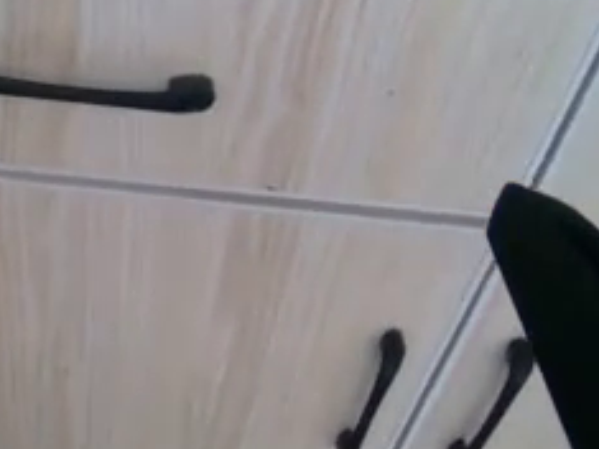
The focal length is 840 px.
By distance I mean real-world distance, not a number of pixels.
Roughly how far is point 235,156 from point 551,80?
0.15m

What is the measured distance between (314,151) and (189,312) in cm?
13.2

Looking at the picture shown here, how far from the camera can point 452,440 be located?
597 millimetres

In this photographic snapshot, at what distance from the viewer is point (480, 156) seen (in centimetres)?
46.3

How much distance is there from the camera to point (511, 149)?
463 millimetres

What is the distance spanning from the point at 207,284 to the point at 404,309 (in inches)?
4.55

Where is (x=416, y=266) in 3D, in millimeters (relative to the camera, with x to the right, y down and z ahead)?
(62, 24, 489)

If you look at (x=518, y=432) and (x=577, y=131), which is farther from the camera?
(x=518, y=432)

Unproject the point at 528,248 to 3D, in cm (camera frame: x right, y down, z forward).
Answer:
(3.1, 0.4, 12.5)

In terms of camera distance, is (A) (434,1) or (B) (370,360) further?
(B) (370,360)

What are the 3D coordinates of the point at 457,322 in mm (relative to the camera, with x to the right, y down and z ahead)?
(88, 58, 516)

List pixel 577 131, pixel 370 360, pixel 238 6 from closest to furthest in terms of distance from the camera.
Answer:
pixel 238 6 → pixel 577 131 → pixel 370 360

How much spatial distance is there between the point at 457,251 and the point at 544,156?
0.214 feet

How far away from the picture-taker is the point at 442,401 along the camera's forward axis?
56.5 cm

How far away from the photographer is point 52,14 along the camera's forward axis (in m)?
0.37

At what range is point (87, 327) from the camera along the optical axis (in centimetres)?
51.0

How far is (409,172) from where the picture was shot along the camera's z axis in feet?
1.51

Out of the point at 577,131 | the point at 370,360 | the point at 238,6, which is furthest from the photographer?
the point at 370,360

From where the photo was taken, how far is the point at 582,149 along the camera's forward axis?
1.542 ft

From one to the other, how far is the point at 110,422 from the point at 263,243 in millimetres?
198

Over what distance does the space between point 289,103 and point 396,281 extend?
13.2 centimetres

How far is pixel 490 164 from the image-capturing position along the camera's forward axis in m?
0.47

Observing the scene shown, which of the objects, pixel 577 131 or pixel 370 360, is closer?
pixel 577 131
